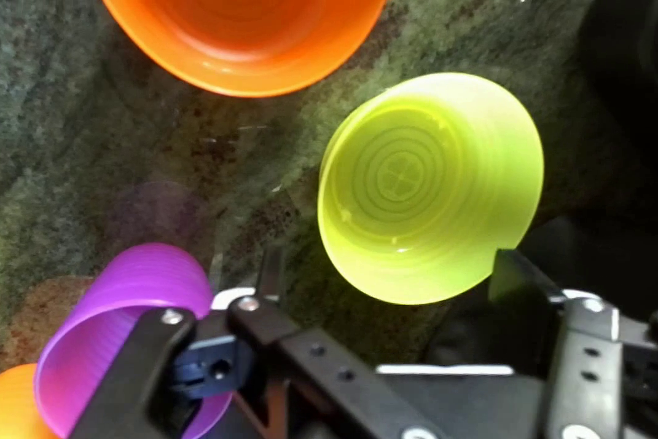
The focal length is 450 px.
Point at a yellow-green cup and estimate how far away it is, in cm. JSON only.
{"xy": [433, 165], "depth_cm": 26.7}
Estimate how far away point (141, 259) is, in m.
0.22
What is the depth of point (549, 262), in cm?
29.6
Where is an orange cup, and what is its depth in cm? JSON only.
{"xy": [250, 48], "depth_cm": 21.9}
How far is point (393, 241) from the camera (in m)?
0.28
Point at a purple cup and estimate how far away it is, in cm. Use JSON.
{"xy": [152, 277], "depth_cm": 19.3}
